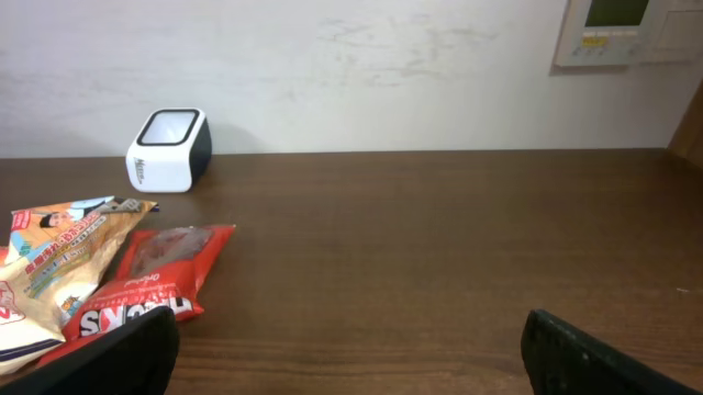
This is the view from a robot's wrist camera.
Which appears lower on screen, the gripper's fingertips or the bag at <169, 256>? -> the gripper's fingertips
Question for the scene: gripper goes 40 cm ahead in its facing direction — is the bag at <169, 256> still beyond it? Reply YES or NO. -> NO
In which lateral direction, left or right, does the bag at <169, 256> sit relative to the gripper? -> left
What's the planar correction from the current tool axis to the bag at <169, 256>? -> 17.2 cm to the left and 12.1 cm down
